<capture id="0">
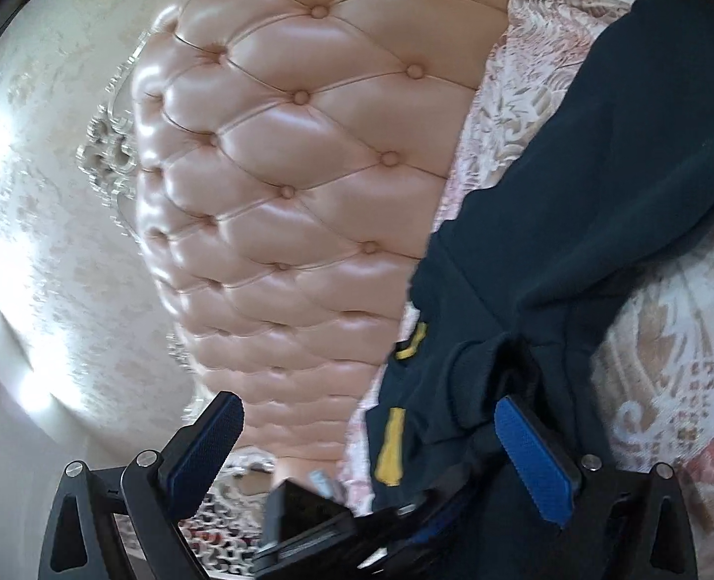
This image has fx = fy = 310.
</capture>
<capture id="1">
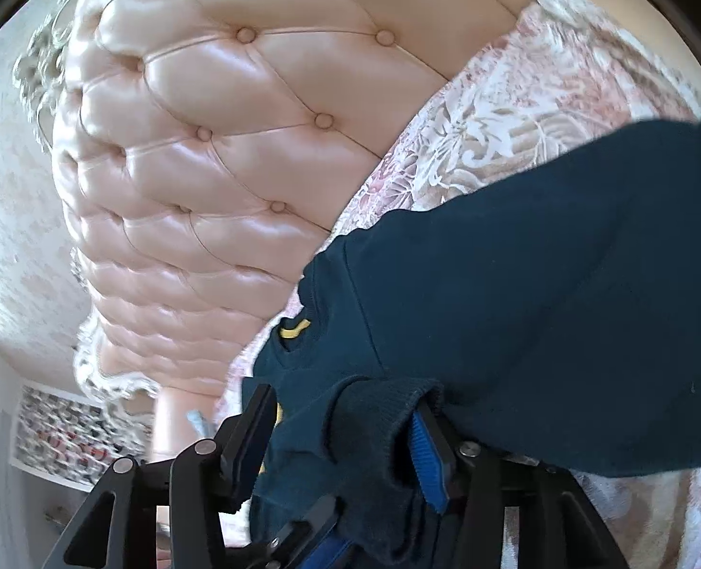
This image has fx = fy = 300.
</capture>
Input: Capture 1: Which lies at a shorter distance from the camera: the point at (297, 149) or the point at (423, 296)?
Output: the point at (423, 296)
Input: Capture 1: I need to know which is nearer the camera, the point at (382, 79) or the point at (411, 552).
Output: the point at (411, 552)
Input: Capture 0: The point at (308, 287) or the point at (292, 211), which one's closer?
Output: the point at (292, 211)
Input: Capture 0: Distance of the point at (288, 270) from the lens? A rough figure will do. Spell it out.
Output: nineteen inches
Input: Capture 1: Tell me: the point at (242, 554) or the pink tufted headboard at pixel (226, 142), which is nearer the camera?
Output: the point at (242, 554)
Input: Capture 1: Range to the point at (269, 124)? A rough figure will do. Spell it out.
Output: eleven inches
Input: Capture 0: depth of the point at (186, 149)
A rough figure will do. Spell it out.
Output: fifteen inches
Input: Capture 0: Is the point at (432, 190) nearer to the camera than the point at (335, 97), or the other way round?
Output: the point at (335, 97)
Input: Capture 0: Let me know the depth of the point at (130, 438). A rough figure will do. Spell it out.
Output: fifty-seven inches
